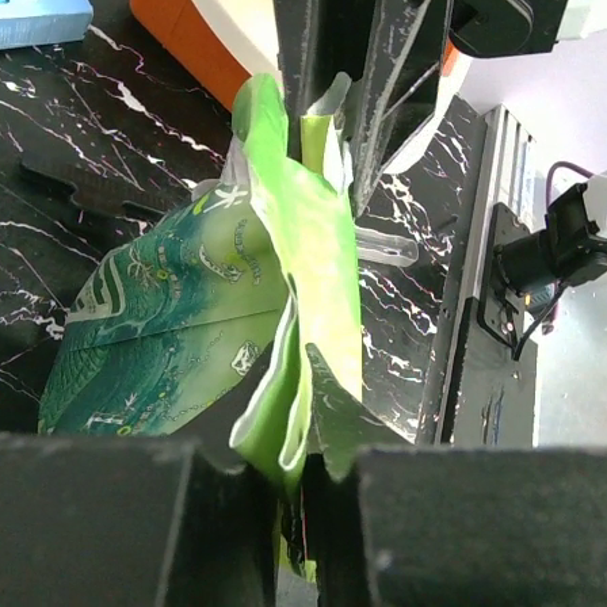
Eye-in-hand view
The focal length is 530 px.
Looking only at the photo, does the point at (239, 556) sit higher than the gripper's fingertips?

no

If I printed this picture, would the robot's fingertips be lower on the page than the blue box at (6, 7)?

yes

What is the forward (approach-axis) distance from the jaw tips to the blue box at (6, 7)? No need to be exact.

28 cm

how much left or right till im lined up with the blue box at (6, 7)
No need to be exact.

19 cm left

